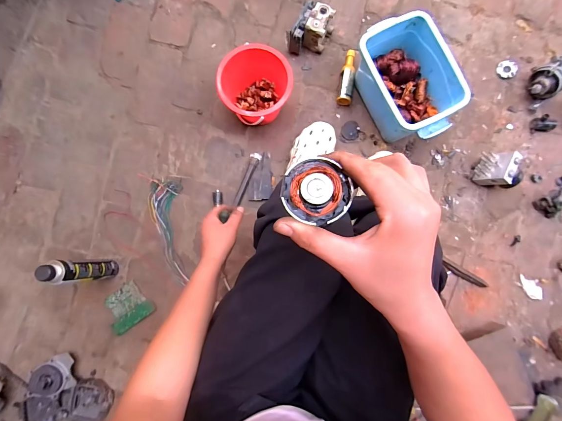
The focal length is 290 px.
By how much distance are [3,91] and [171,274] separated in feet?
2.29

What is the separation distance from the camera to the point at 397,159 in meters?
0.23

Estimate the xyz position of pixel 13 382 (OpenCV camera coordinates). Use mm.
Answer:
(-716, 464, 783)

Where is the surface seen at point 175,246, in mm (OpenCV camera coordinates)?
(-289, 101, 803)

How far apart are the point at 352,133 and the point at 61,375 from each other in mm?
991

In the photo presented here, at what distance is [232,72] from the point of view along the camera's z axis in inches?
29.98

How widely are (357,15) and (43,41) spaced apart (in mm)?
891

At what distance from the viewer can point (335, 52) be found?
2.771ft

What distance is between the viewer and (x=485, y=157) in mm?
775

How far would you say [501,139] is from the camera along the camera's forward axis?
31.83 inches

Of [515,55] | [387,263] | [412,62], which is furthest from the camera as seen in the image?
[515,55]

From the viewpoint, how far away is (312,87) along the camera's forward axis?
84.3 cm

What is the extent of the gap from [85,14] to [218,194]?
64.6 centimetres

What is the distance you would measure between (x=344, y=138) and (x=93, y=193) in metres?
0.72

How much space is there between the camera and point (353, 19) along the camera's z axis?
0.85 metres

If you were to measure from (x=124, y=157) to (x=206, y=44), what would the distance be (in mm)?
400

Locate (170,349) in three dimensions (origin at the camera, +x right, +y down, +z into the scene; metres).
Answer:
(-0.148, 0.190, 0.388)

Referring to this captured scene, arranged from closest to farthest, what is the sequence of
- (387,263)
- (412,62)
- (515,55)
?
(387,263) < (412,62) < (515,55)

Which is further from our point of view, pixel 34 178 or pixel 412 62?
pixel 34 178

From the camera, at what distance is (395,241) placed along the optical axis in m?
0.19

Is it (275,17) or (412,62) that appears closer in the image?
(412,62)

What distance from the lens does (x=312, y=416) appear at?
364 millimetres
